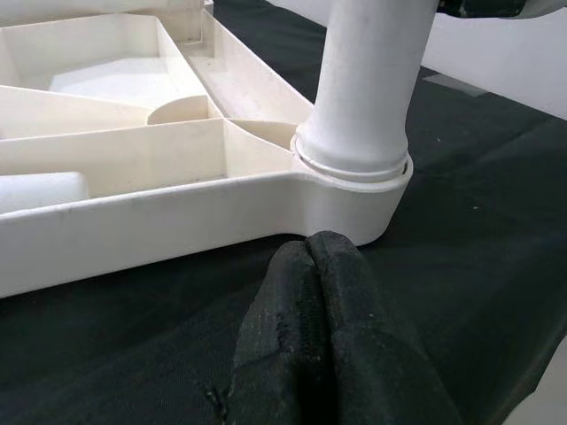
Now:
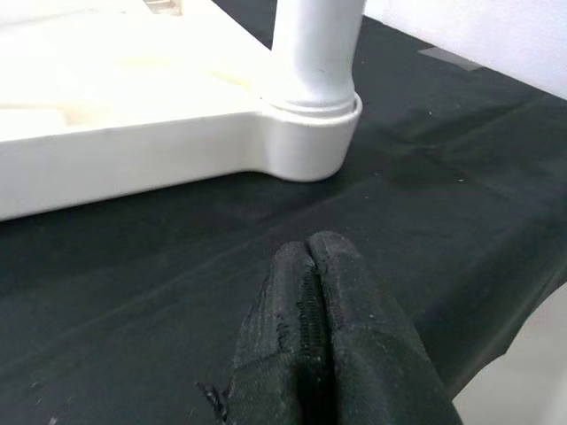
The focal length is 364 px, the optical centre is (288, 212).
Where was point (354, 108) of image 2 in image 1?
[405, 170]
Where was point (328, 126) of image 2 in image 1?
[378, 192]
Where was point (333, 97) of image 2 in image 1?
[382, 159]
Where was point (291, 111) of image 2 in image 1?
[335, 174]
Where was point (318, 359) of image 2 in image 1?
on the gripper
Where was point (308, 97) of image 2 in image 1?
[357, 161]
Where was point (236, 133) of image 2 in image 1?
[274, 197]
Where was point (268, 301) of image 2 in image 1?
on the gripper
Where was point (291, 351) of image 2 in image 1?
on the gripper
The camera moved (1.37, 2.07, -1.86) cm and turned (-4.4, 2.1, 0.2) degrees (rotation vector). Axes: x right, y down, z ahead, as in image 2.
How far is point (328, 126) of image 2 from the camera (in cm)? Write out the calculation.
Same point in image 1: (378, 192)
Lens distortion: small
With the camera's turn undone = (378, 192) rotated by (4.4, -2.1, -0.2) degrees = (364, 164)
Parallax in y = 164 - 126 = 38 px
Pixels from centre = 164 - 212 = -48 px
Depth = (focal length * move down - pixels from centre * move ahead) / parallax = (364 * 2.07 - (-48) * (-1.86)) / 38 = (753.48 - 89.28) / 38 = 664.2 / 38 = 17.5 cm
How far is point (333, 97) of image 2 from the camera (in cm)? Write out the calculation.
Same point in image 1: (382, 159)
Lens distortion: small
With the camera's turn undone = (382, 159) rotated by (4.4, -2.1, -0.2) degrees = (369, 130)
Parallax in x = 369 - 333 = 36 px
Pixels from centre = 369 - 288 = 81 px
Depth = (focal length * move right - pixels from centre * move ahead) / parallax = (364 * 1.37 - 81 * (-1.86)) / 36 = (498.68 - (-150.66)) / 36 = 649.34 / 36 = 18.0 cm
